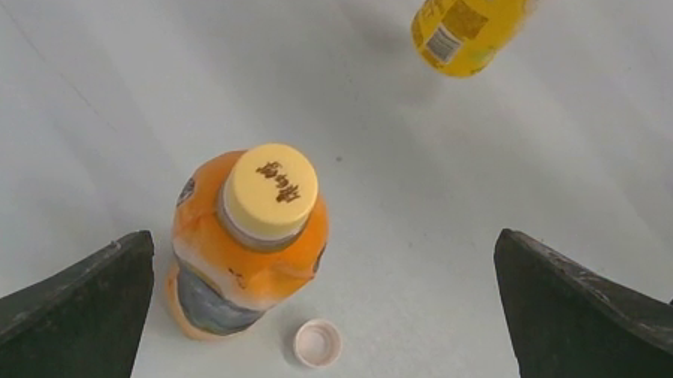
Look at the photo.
Q1. Suppose the lens is sharp at the distance of the small white cap seen at (317,341). Is the shorter orange bottle seen at (252,221) blurry from being in front of the focus or behind the focus?
[a] in front of the focus
[b] behind the focus
A1. [a] in front of the focus

Q2. In a depth map from this camera where larger values mean farther, would the small white cap seen at (317,341) have a larger value than the shorter orange bottle seen at (252,221)?
[a] no
[b] yes
A2. [b] yes

Q3. Which side of the photo, top or bottom, should a crop start from so that the small white cap seen at (317,341) disappears before the shorter orange bottle seen at (252,221)?
[a] top
[b] bottom
A3. [b] bottom

Q4. With pixel rows counted downward from the top edge, which has the smaller row number, the shorter orange bottle seen at (252,221) or the small white cap seen at (317,341)?
[a] the small white cap
[b] the shorter orange bottle
A4. [b] the shorter orange bottle

